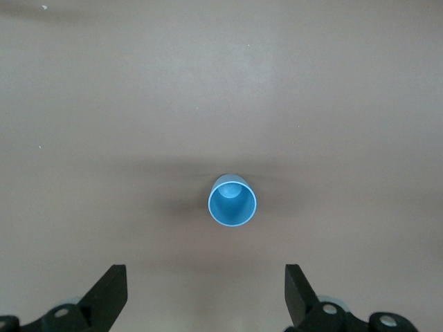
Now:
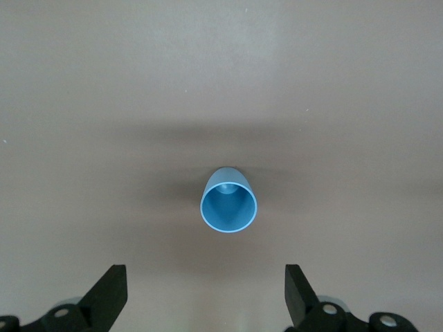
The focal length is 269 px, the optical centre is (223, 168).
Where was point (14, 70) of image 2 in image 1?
[58, 88]
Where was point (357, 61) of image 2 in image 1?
[338, 86]
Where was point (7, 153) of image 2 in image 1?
[42, 156]
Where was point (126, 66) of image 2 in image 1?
[149, 86]
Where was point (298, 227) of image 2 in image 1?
[292, 229]
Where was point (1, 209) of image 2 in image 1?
[30, 206]
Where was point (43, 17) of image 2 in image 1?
[87, 47]
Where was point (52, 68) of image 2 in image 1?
[89, 87]
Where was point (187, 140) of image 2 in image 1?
[197, 149]
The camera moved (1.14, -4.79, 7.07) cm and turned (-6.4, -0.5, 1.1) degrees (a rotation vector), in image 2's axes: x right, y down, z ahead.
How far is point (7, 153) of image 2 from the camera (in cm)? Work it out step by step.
Match in image 1: (42, 156)
Lens distortion: small
Without the rotation = (42, 156) rotated by (6.4, 0.5, -1.1) degrees = (43, 129)
Shift in x = 43 - 7 = 36 px
Pixels from centre = 43 - 223 = -180 px
Depth = (focal length * move right - pixels from centre * move ahead) / shift = (269 * 1.14 - (-180) * 7.07) / 36 = (306.66 - (-1272.6)) / 36 = 1579.26 / 36 = 43.9 cm
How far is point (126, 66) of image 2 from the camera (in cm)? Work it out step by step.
Match in image 1: (149, 86)
Lens distortion: small
Without the rotation = (149, 86) rotated by (6.4, 0.5, -1.1) degrees = (147, 54)
Shift in x = 147 - 126 = 21 px
Pixels from centre = 147 - 223 = -76 px
Depth = (focal length * move right - pixels from centre * move ahead) / shift = (269 * 1.14 - (-76) * 7.07) / 21 = (306.66 - (-537.32)) / 21 = 843.98 / 21 = 40.2 cm
